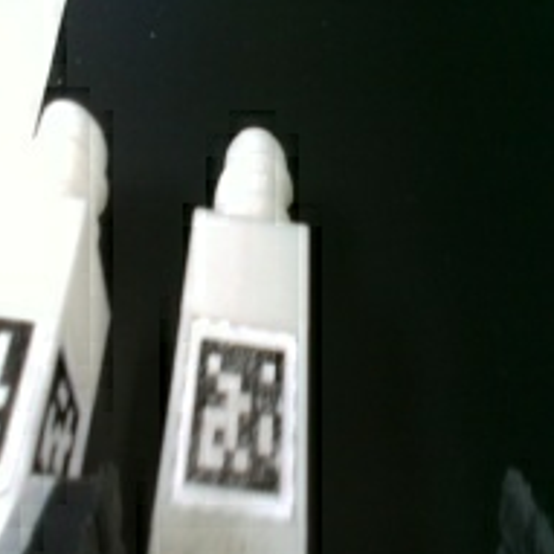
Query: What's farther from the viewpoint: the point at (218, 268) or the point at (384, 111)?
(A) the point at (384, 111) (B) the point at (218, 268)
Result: A
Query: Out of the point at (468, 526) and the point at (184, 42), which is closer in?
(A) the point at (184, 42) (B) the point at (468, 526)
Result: B
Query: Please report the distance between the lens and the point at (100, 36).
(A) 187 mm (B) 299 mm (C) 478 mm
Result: A
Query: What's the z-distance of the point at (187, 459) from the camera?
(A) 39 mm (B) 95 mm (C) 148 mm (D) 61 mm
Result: B
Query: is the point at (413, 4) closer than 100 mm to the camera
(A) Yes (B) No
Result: B
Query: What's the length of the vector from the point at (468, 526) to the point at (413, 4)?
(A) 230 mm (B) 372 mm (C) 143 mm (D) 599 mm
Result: C
